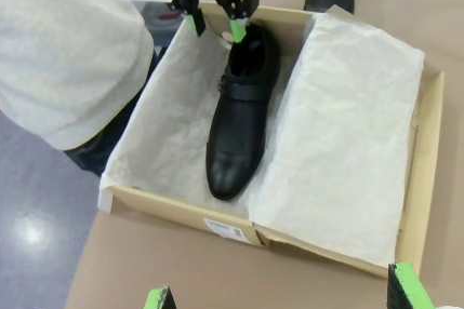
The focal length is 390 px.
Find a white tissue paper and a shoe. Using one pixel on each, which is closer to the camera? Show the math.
White tissue paper: pixel (331, 191), depth ~ 49.2 cm
Shoe: pixel (237, 132), depth ~ 56.8 cm
Compare the depths: 49.2 < 56.8
Closer: white tissue paper
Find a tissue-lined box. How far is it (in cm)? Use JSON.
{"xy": [156, 170], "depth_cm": 60.3}
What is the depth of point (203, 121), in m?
0.634
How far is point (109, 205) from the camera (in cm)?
58.4
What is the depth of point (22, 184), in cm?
171.1
